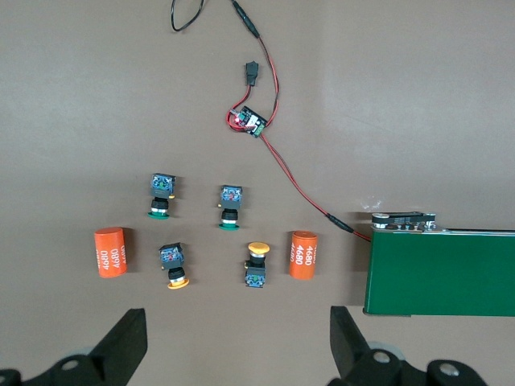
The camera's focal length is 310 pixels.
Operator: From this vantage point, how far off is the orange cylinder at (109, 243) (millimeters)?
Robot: The estimated depth of the orange cylinder at (109, 243) from the camera is 539 mm.
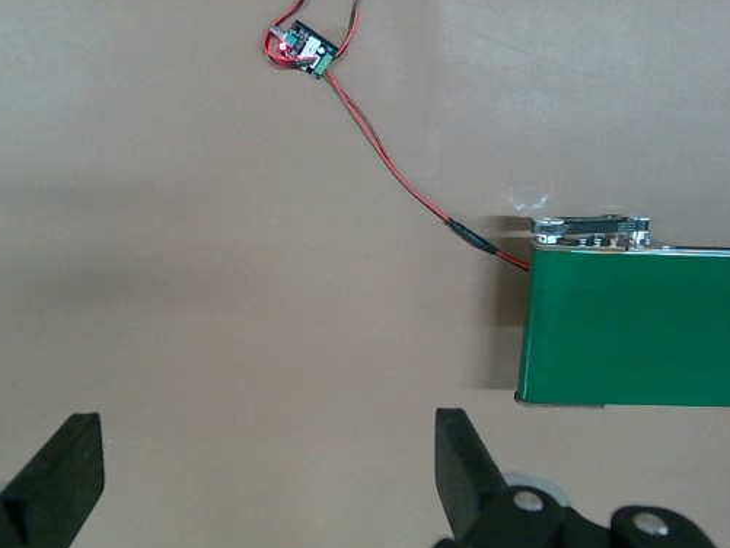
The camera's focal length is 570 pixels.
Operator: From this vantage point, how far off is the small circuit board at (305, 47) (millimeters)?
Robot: The estimated depth of the small circuit board at (305, 47) from the camera is 531 mm.
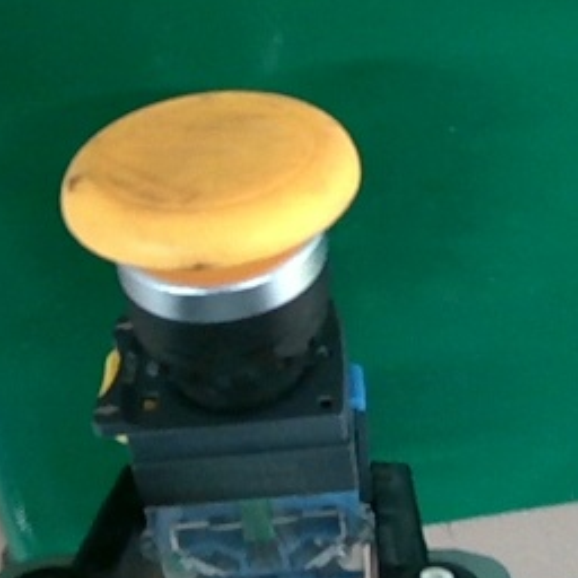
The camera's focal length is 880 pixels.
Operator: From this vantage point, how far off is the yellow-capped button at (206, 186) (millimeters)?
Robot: The estimated depth of the yellow-capped button at (206, 186) from the camera is 106 mm.
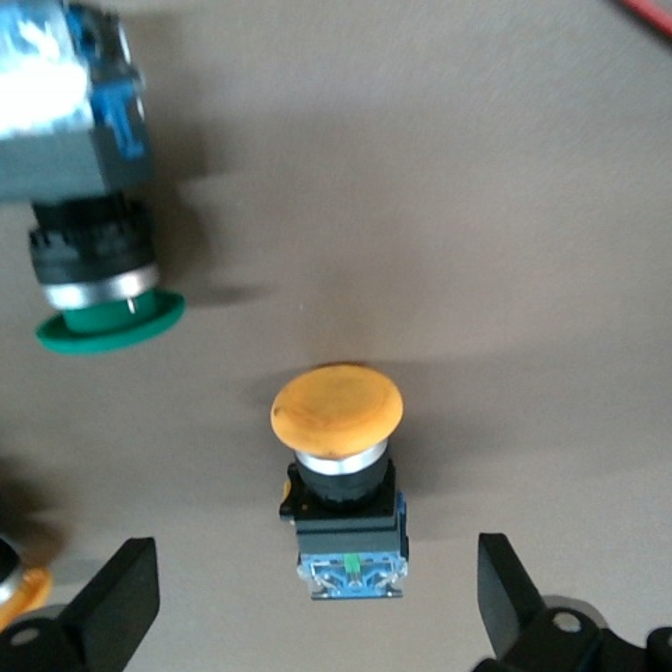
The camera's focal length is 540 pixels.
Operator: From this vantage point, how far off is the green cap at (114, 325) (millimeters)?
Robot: The estimated depth of the green cap at (114, 325) from the camera is 140 mm.
